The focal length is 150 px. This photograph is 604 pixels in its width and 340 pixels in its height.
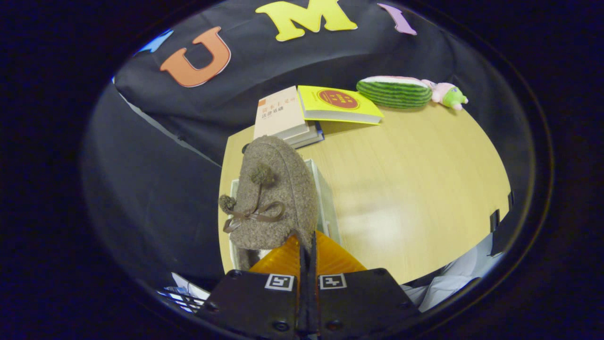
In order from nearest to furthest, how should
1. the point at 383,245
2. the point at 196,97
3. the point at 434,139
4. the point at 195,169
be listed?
the point at 383,245 < the point at 434,139 < the point at 196,97 < the point at 195,169

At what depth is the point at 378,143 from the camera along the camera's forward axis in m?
0.434

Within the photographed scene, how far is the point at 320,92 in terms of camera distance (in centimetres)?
44.5

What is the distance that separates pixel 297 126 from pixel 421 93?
461mm

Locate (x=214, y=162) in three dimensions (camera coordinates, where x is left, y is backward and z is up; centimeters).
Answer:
(61.7, -90.2, 10.9)

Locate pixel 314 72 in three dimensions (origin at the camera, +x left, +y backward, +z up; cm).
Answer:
(-3.3, -52.7, 51.7)

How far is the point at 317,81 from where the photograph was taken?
1.882 ft

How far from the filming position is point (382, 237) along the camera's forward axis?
327 mm

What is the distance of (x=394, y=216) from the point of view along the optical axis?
0.339 m

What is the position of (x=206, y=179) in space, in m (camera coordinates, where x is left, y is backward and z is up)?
(0.596, -0.782, -0.019)

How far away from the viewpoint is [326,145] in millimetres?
488

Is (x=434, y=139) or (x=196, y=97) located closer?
(x=434, y=139)

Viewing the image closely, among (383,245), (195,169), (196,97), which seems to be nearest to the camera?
(383,245)

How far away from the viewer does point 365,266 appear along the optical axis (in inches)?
12.09

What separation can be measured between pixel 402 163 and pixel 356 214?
0.703ft

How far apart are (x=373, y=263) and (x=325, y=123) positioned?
1.729ft

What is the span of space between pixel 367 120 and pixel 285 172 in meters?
0.408

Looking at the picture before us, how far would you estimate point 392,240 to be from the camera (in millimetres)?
315

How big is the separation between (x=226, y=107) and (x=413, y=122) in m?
0.800

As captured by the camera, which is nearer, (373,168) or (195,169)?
(373,168)

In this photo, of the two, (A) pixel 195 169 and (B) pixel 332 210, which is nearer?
(B) pixel 332 210

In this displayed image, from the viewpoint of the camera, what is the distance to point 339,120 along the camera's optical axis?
1.374 ft

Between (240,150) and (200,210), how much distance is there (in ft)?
1.552
